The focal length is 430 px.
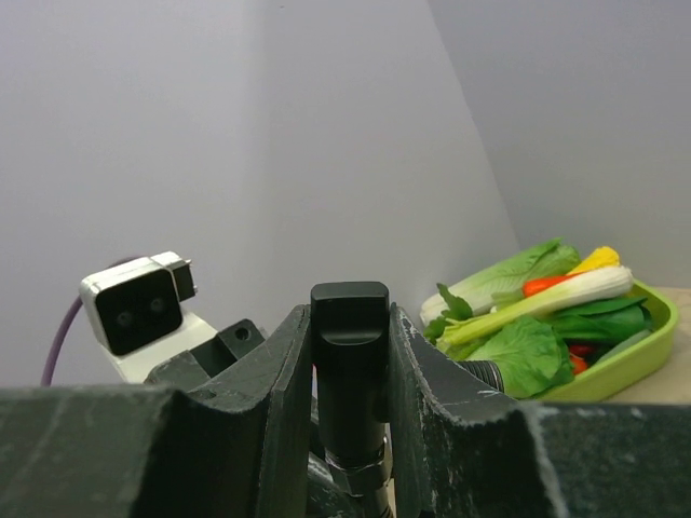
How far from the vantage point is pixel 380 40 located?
732 millimetres

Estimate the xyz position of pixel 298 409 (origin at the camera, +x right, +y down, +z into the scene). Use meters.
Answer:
(-0.012, 0.031, 0.092)

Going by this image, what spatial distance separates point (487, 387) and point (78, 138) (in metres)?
0.60

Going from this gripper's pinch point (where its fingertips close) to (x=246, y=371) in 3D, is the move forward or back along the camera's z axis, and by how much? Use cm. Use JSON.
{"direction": "back", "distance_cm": 6.1}

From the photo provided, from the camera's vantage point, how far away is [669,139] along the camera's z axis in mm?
618

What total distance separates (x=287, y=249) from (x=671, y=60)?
0.60m

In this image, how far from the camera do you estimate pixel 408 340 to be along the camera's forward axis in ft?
0.35

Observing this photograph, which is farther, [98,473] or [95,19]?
[95,19]

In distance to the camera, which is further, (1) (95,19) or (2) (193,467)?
(1) (95,19)

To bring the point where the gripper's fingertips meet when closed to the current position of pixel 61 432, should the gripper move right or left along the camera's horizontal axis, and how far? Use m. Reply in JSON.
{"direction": "left", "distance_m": 0.021}

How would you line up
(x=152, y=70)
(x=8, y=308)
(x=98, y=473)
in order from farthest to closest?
(x=152, y=70), (x=8, y=308), (x=98, y=473)

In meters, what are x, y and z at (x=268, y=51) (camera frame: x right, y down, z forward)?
(-0.129, -0.322, 0.634)

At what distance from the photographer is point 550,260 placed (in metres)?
0.74

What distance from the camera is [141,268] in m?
0.23

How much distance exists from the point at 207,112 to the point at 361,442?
56.9 cm

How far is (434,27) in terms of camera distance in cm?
79.0

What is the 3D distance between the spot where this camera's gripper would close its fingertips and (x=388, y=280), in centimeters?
62.4

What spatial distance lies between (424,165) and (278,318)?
0.39m

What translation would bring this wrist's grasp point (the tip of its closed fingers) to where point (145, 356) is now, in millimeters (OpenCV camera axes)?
(-111, 31, 79)

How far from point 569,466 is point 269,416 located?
0.147ft

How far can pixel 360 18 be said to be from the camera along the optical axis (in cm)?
70.9

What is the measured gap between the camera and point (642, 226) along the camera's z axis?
716 mm

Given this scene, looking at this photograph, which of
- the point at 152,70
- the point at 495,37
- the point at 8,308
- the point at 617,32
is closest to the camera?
the point at 8,308

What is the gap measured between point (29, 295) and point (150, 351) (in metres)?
0.39

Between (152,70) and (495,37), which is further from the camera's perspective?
(495,37)

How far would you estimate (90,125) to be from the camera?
528mm

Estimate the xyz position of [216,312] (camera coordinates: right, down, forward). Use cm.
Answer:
(-20.1, 6.8, 62.0)
